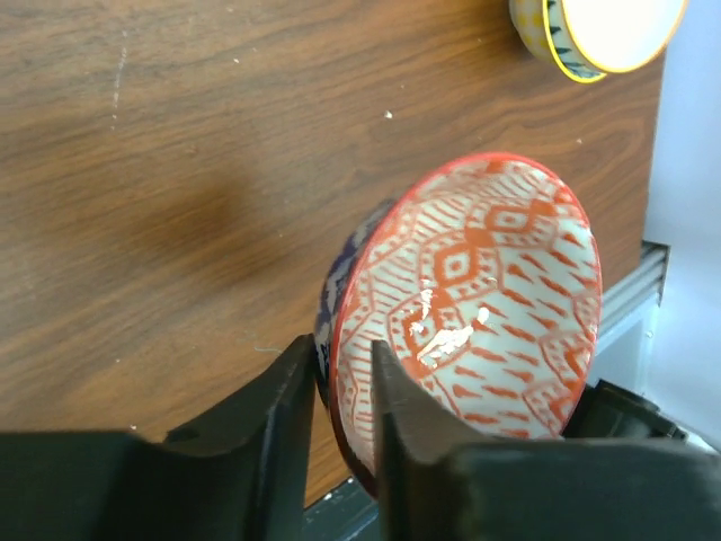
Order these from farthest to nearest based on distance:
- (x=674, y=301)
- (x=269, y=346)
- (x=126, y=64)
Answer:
(x=674, y=301), (x=269, y=346), (x=126, y=64)

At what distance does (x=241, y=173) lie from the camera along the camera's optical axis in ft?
0.823

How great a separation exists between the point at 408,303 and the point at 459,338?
0.030 metres

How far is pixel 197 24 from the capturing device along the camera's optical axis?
21.6 cm

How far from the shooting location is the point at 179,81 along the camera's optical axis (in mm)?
219

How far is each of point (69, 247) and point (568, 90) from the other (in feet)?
1.319

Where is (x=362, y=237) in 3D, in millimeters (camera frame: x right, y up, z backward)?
(-2, 11, -136)

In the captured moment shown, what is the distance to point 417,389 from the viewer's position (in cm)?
9.8

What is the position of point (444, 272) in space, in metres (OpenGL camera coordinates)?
(0.032, 0.001, -0.184)

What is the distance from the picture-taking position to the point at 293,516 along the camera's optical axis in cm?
10.6

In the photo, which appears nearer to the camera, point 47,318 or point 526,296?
point 526,296

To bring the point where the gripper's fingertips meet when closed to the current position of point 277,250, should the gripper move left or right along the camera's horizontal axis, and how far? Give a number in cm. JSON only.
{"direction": "left", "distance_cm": 4.9}

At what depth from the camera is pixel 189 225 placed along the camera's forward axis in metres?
0.244

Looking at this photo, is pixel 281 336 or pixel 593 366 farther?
pixel 593 366

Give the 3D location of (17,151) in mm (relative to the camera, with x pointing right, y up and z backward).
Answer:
(-155, 54, -192)

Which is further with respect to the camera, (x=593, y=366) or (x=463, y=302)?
(x=593, y=366)

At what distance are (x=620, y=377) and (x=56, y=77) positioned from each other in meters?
0.742

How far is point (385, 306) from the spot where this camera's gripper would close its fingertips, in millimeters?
32

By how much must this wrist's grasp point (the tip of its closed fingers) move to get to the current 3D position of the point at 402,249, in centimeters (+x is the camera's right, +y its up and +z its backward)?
(2.2, 3.4, -2.4)

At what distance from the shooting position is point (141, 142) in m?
0.218

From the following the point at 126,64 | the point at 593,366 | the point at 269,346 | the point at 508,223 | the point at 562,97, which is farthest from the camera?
the point at 593,366

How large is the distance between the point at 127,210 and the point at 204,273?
54 millimetres

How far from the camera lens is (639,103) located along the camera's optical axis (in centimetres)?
46.4

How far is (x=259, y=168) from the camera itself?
256mm

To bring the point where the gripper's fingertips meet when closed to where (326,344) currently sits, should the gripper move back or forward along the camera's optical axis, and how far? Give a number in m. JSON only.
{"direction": "back", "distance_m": 0.019}

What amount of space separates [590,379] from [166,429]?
54.6 cm

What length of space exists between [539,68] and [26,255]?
0.378m
